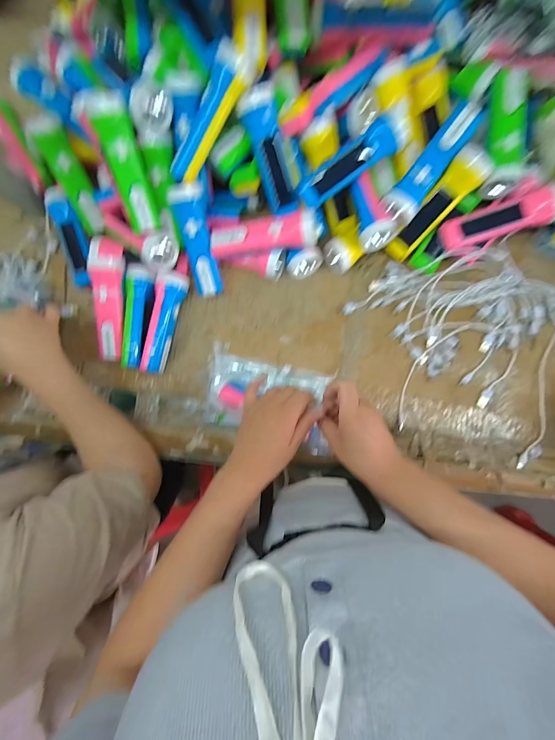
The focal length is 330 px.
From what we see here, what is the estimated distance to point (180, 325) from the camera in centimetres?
58.9

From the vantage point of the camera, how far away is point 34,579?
33.8 cm

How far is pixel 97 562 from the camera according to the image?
40.2 centimetres

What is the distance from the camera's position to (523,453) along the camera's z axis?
525mm

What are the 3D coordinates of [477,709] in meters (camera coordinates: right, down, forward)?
(0.086, 0.146, 0.144)

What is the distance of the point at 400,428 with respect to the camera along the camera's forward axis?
21.02 inches

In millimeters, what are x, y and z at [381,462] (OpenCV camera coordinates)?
(114, 101, 365)

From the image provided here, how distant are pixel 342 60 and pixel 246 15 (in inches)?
6.06

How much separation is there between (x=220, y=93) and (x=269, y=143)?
0.270ft

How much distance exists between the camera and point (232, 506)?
0.36 metres

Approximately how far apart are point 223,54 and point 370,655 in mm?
599

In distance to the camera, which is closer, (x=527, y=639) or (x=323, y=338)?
(x=527, y=639)

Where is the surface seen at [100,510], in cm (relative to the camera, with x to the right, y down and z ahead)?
(-22.8, 18.1, 43.1)

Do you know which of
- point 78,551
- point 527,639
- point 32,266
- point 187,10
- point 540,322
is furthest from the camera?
point 32,266

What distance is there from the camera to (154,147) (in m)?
0.48

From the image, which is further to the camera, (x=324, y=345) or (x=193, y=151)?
(x=324, y=345)

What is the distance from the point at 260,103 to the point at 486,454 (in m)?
0.61

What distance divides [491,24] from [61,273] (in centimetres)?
85.4

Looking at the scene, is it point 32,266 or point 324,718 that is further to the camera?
point 32,266

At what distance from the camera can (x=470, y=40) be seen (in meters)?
0.57

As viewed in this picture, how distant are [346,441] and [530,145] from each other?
547 mm

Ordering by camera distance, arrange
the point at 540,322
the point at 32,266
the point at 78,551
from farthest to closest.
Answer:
the point at 32,266
the point at 540,322
the point at 78,551

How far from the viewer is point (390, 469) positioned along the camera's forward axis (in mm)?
361
